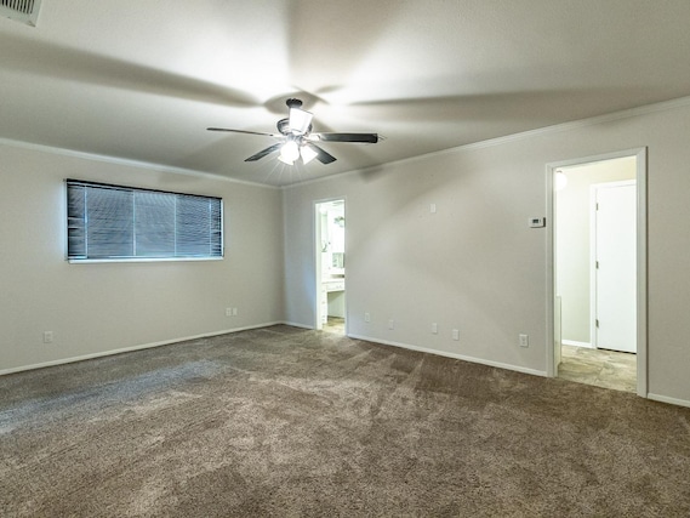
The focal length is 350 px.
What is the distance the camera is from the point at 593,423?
254 cm

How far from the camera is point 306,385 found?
339 centimetres

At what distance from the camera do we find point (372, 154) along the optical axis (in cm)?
435

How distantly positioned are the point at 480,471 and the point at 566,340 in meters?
3.61

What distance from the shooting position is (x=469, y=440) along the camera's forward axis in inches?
91.6

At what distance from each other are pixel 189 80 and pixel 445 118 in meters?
2.15

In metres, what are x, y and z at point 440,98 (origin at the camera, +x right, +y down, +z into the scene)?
(0.77, -1.29, 2.80)

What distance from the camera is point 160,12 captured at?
1827mm

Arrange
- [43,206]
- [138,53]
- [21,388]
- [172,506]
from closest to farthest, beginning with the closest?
[172,506]
[138,53]
[21,388]
[43,206]

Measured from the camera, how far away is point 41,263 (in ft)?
13.1

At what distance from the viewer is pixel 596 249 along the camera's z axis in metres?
4.49

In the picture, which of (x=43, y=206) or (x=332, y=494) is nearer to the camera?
(x=332, y=494)

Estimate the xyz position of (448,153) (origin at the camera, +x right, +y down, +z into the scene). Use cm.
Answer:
(124, -126, 418)

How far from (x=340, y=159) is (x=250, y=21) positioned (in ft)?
8.95

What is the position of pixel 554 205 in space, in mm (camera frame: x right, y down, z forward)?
(2098, -533, 3471)

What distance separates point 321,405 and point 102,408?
5.96 feet

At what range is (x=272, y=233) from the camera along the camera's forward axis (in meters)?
6.24

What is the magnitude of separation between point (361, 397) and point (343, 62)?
8.59 ft

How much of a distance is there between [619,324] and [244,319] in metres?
5.35

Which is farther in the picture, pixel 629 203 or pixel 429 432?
pixel 629 203

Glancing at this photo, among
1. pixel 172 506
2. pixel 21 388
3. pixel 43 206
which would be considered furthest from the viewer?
pixel 43 206

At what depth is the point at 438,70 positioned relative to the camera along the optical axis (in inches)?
93.6

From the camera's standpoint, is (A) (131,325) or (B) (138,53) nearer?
(B) (138,53)
